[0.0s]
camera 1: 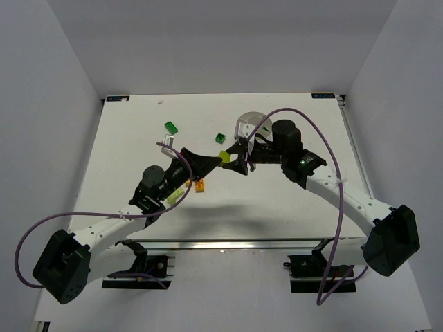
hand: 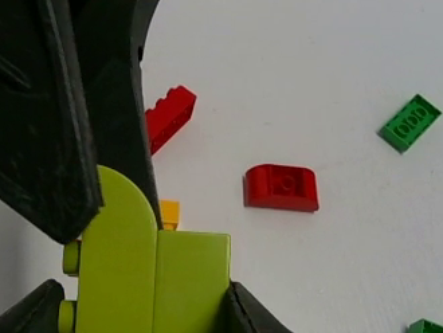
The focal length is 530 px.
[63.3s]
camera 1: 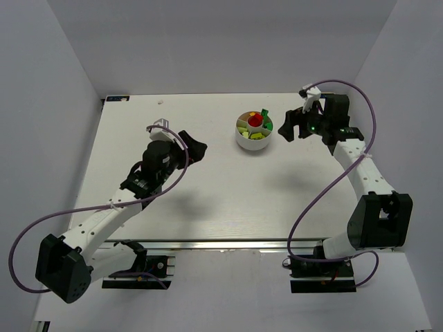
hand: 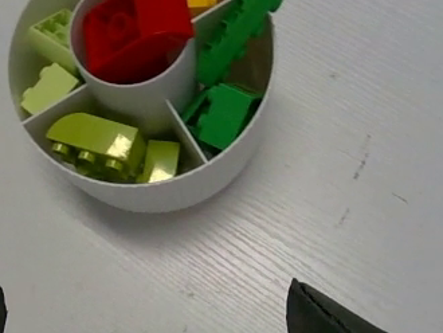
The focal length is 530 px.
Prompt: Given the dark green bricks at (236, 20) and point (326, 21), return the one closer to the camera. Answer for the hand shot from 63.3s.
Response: the dark green bricks at (236, 20)

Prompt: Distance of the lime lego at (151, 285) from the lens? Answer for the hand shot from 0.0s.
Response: 0.128 meters

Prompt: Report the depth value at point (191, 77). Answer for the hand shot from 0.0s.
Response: 0.523 meters

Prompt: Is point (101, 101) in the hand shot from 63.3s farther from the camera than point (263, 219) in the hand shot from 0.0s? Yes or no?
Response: no

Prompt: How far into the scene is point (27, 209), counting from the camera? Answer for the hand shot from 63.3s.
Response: 0.360 meters

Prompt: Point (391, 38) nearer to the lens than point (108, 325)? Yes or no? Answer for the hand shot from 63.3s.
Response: no

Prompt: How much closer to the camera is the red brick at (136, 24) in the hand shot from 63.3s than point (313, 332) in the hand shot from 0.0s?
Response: 0.150 meters

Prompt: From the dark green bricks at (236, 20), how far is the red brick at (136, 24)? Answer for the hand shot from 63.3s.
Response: 0.051 meters

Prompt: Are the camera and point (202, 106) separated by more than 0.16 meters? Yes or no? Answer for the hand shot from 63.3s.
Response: yes

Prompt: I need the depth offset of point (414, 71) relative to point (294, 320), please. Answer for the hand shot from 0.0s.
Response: 0.186 meters

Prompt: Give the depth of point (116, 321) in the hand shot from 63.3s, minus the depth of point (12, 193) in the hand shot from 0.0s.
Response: 0.223 meters

